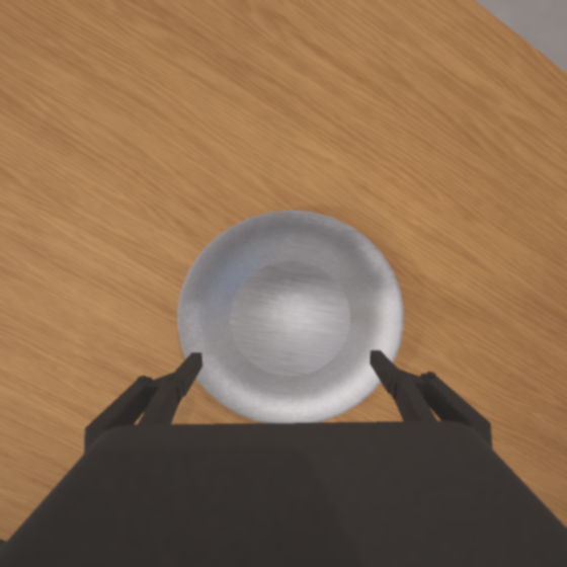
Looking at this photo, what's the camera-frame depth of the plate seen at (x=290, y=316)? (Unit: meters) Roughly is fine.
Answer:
~0.25 meters
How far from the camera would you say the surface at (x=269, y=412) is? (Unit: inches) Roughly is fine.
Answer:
~10 inches
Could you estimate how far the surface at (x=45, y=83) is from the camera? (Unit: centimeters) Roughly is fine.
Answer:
~21 centimeters
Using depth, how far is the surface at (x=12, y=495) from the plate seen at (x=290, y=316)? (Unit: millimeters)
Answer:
~386 millimeters
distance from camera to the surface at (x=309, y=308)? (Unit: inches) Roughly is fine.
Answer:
~10 inches
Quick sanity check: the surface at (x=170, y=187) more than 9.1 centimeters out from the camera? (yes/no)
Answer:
Yes
